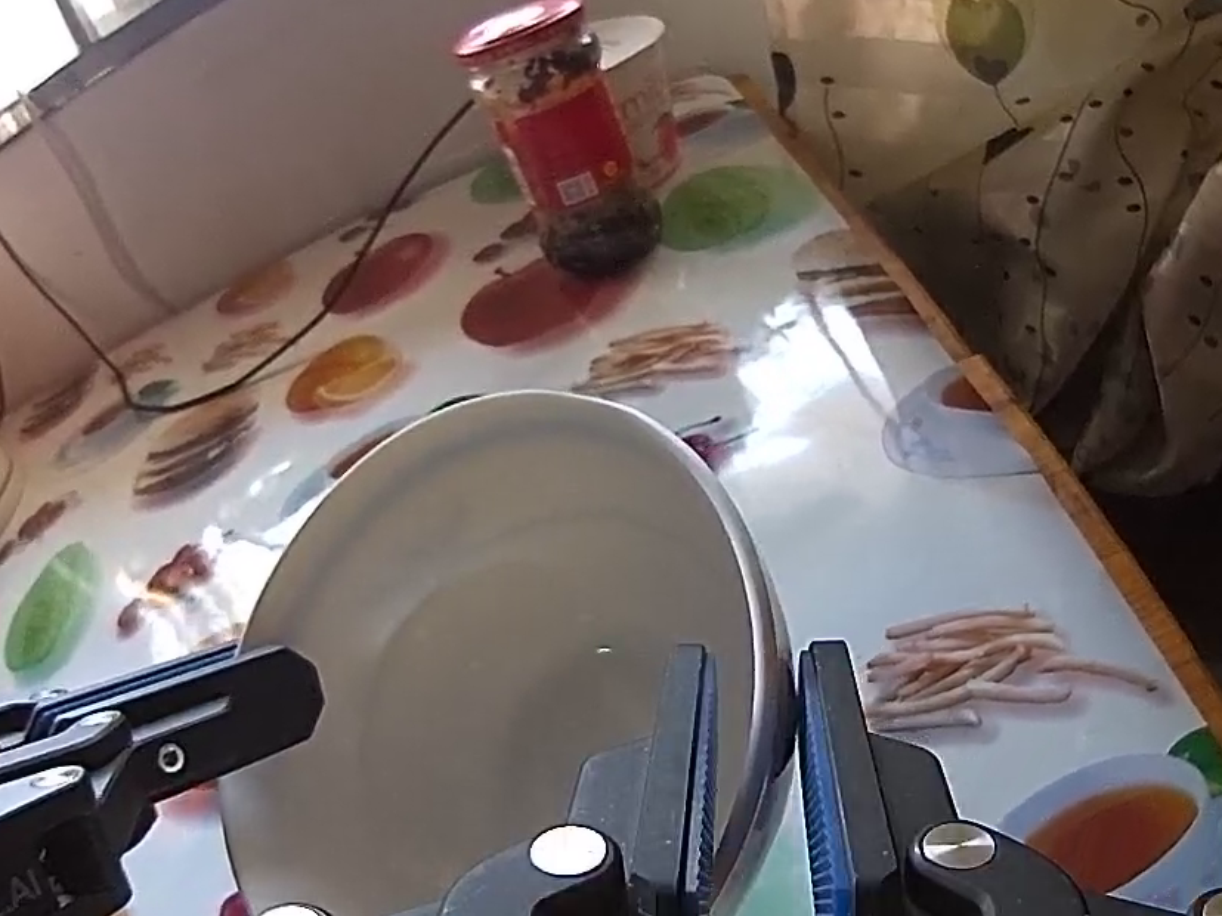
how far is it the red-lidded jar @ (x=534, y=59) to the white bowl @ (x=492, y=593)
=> About 30.1 cm
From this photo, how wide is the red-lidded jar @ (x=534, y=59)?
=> About 5.6 cm
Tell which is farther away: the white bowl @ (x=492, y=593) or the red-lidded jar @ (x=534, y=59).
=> The red-lidded jar
